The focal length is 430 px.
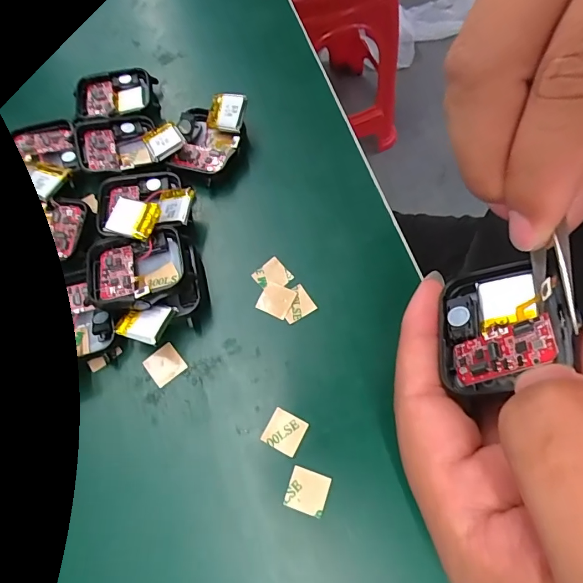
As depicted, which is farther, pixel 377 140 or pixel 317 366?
pixel 377 140

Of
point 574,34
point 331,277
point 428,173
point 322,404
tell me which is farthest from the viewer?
point 428,173

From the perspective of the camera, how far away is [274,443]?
180mm

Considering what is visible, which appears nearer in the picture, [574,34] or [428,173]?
[574,34]

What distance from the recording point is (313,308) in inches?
8.02

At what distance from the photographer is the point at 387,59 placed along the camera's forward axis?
966mm

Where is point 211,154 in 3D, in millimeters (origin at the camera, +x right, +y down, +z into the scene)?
(-43, -73, 232)

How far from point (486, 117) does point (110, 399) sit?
0.178 m

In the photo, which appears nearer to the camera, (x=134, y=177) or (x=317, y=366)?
(x=317, y=366)

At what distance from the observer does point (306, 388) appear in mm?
188

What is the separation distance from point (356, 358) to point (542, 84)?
12.3 centimetres

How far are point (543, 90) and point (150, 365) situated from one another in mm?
174

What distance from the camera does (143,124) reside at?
24.7 centimetres

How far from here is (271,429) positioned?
182mm

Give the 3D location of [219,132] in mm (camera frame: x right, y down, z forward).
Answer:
(-40, -89, 242)

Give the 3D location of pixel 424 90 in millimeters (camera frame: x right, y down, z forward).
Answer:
(370, -560, 1202)

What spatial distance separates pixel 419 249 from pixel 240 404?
0.272 m

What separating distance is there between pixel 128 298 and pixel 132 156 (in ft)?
0.328

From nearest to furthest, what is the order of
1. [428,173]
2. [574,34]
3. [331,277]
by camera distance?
[574,34] → [331,277] → [428,173]

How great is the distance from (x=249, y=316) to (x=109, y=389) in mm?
70

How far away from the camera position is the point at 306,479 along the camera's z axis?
0.174 m

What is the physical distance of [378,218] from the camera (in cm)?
22.3

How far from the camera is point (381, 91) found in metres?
1.015
